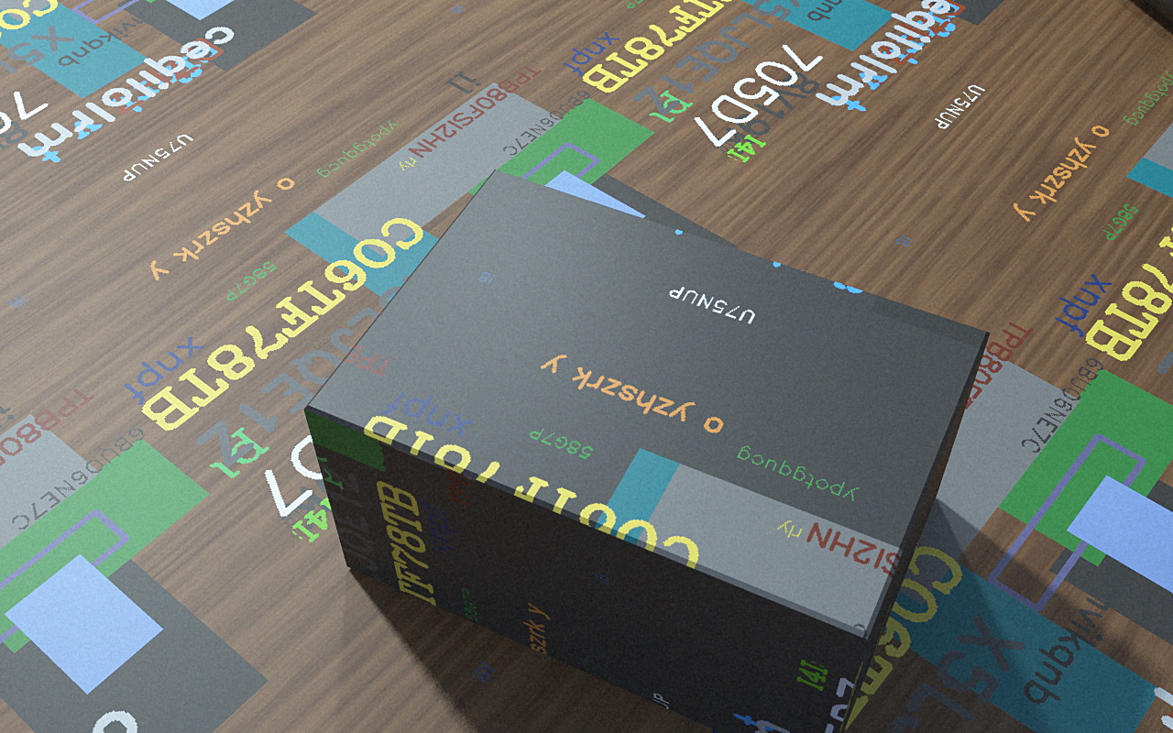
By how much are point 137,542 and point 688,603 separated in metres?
0.140

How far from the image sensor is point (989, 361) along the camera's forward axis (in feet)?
1.142

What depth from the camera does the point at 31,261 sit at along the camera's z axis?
37.5 centimetres

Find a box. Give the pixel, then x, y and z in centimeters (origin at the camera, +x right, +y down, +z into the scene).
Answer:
(646,454), at (1.1, 1.7, 25.6)

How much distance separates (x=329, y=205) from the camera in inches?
15.30

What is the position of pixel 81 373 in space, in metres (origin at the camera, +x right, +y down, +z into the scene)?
(-0.131, 0.002, 0.349)

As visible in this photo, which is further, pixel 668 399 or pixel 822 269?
pixel 822 269

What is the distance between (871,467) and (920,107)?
7.67 inches

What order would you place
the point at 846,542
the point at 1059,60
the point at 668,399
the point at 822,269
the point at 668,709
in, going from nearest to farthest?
1. the point at 846,542
2. the point at 668,399
3. the point at 668,709
4. the point at 822,269
5. the point at 1059,60

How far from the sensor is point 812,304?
28.1 centimetres

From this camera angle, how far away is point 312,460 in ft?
1.083

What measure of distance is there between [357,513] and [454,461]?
0.042m

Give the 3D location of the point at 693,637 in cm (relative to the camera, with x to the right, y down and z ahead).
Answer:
(2.0, 5.2, 25.9)

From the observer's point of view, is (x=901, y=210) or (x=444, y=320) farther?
(x=901, y=210)

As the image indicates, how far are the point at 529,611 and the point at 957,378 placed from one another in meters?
0.100

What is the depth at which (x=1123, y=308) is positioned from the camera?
36.0 cm

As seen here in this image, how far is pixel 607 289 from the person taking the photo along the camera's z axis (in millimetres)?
284

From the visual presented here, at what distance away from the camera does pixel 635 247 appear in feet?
0.958
